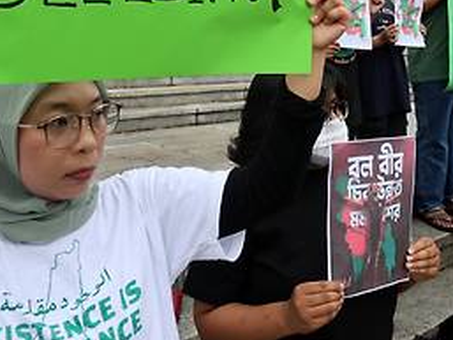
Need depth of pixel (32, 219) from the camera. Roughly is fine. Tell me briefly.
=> Around 36 inches.
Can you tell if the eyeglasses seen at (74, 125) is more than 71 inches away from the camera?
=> no
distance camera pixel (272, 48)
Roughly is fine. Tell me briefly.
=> The depth is 38 inches.
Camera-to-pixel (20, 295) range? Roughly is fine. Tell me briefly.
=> That's 35 inches.
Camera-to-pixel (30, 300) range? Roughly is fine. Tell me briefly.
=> 35 inches, roughly.
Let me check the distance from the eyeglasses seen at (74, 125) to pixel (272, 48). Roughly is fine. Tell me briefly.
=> Roughly 11 inches in a straight line.
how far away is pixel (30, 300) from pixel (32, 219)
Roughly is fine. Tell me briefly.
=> They're about 4 inches apart.
